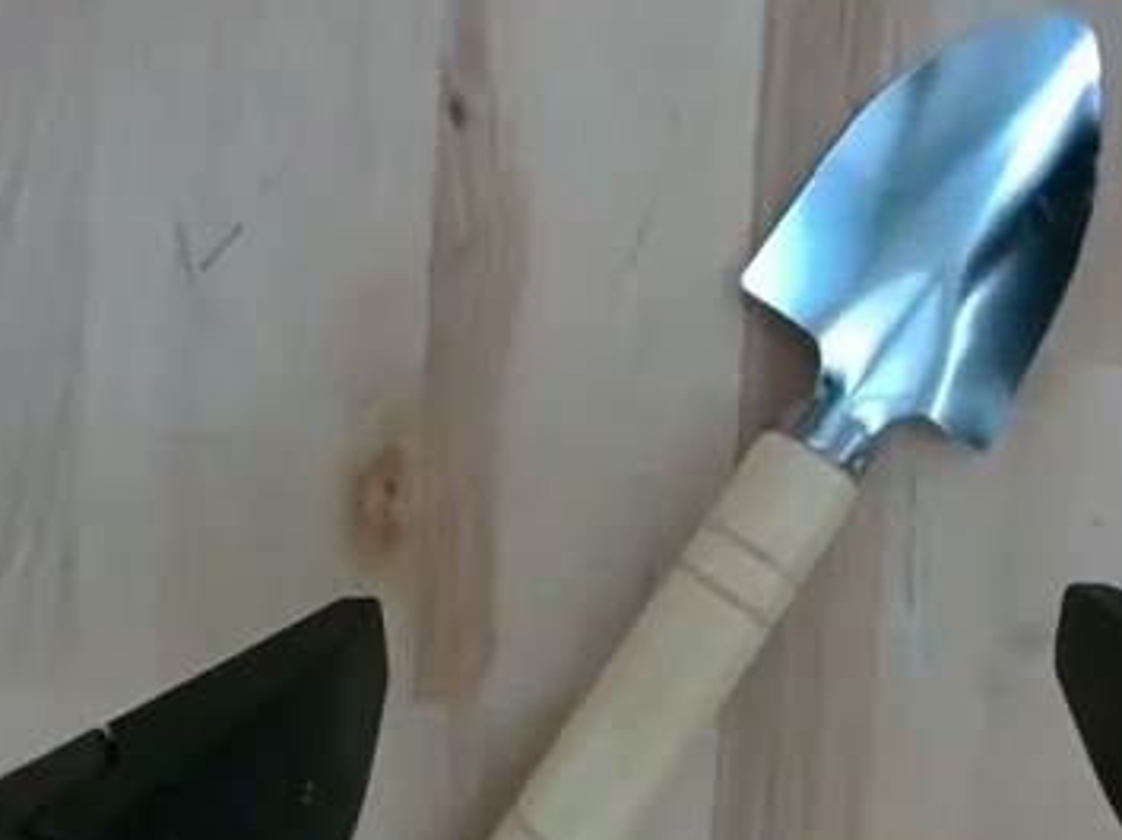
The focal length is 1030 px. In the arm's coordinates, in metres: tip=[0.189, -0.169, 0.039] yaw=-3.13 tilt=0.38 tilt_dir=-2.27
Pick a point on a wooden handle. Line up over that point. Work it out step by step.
Wooden handle: at (664, 686)
Spot straight below the gripper: (617, 560)
Offset right in the image ≈ 0.004 m
Offset up in the image ≈ -0.016 m
Image right, in the arm's axes = (cos(yaw), sin(yaw)) = (cos(-3.13), sin(-3.13)) = (-1.000, -0.012)
Image up, in the arm's axes = (-sin(yaw), cos(yaw)) = (0.012, -1.000)
Move = offset right × image right + offset up × image up = 0.004 × (-1.000, -0.012) + (-0.016) × (0.012, -1.000) = (-0.004, 0.016) m
Goal = tip + move = (0.189, -0.169) + (-0.004, 0.016) = (0.185, -0.153) m
Distance to move = √((-0.004)² + 0.016²) = 0.016 m
Lined up already (within 0.02 m)? 0.016 < 0.02, so yes
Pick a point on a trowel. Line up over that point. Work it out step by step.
Trowel: at (917, 252)
Spot straight below the gripper: (617, 560)
Offset right in the image ≈ 0.045 m
Offset up in the image ≈ 0.044 m
Image right, in the arm's axes = (cos(yaw), sin(yaw)) = (cos(-3.13), sin(-3.13)) = (-1.000, -0.012)
Image up, in the arm's axes = (-sin(yaw), cos(yaw)) = (0.012, -1.000)
Move = offset right × image right + offset up × image up = 0.045 × (-1.000, -0.012) + 0.044 × (0.012, -1.000) = (-0.044, -0.045) m
Goal = tip + move = (0.189, -0.169) + (-0.044, -0.045) = (0.145, -0.214) m
Distance to move = √((-0.044)² + (-0.045)²) = 0.063 m
Lined up already (within 0.02 m)? 0.063 ≥ 0.02, so no
